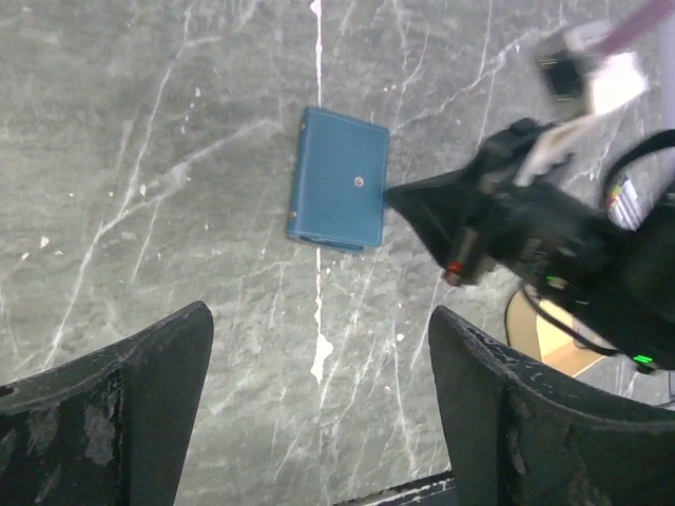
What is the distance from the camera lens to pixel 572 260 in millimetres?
239

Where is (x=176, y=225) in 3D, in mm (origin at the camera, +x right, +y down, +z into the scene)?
(-112, -20, 319)

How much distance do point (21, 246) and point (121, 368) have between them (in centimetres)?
23.5

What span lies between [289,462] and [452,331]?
287 millimetres

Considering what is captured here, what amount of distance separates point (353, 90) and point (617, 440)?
38.8 centimetres

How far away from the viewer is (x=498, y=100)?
0.498 m

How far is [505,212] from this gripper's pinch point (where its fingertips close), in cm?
14.3

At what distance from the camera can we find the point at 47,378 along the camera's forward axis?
0.280ft

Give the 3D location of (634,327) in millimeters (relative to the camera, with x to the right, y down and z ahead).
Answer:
(148, 37, 225)

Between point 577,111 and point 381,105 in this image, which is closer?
point 577,111

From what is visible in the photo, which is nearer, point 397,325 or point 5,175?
point 5,175

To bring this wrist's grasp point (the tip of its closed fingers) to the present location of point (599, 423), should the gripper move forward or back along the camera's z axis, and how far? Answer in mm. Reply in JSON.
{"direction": "back", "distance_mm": 97}

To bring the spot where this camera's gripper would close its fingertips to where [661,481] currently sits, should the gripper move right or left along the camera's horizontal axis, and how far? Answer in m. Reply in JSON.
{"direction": "right", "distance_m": 0.040}

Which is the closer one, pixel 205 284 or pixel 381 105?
pixel 205 284

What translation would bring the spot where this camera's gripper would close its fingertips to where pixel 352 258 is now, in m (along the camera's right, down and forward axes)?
(0.019, -0.013, 0.243)

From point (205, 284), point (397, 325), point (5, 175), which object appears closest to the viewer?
point (5, 175)

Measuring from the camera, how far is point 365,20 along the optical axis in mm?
410

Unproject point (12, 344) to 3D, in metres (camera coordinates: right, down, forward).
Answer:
(-0.193, 0.054, 0.267)

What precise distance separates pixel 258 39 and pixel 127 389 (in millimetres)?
331

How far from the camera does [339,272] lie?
1.264ft

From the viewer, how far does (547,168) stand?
0.254 m

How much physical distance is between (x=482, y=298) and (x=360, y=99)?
0.236 m

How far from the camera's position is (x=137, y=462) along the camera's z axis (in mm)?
93

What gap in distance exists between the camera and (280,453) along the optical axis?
13.84 inches

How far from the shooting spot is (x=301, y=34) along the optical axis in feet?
1.231

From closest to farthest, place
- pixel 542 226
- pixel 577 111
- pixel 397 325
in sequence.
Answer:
1. pixel 577 111
2. pixel 542 226
3. pixel 397 325

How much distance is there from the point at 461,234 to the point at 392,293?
14.4 cm
